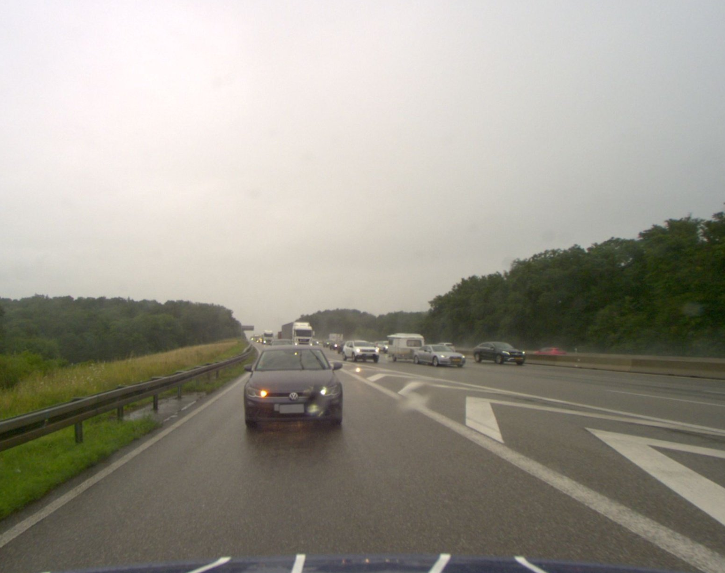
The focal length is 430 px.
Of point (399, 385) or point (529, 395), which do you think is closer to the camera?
point (529, 395)

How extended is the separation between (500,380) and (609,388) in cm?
367

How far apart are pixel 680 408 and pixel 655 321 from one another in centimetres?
7419

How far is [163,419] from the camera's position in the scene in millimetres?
8397

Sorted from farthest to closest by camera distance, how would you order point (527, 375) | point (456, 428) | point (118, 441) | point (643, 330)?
1. point (643, 330)
2. point (527, 375)
3. point (456, 428)
4. point (118, 441)

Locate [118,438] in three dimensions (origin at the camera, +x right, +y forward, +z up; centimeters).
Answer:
(-426, 660, -260)

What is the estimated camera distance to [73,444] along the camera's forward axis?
5534 millimetres

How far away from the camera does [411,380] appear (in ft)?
55.4

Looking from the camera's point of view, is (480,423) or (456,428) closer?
(456,428)

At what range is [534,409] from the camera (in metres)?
10.3

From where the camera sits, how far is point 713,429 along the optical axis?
8.65 metres

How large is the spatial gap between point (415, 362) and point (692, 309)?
5407 centimetres

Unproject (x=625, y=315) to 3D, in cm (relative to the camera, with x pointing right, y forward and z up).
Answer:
(4202, 7701, -540)

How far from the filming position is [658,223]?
3295 inches

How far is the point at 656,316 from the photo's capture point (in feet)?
251

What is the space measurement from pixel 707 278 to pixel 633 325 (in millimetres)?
11262

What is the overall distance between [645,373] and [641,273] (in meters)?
72.2

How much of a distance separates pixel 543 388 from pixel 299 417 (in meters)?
11.1

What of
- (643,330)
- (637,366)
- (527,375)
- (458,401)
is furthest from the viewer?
(643,330)

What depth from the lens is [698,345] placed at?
6494 centimetres

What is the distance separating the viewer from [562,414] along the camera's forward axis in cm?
984

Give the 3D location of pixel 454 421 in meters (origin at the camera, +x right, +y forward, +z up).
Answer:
(1.71, 8.32, -2.62)

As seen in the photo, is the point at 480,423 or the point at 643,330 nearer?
the point at 480,423
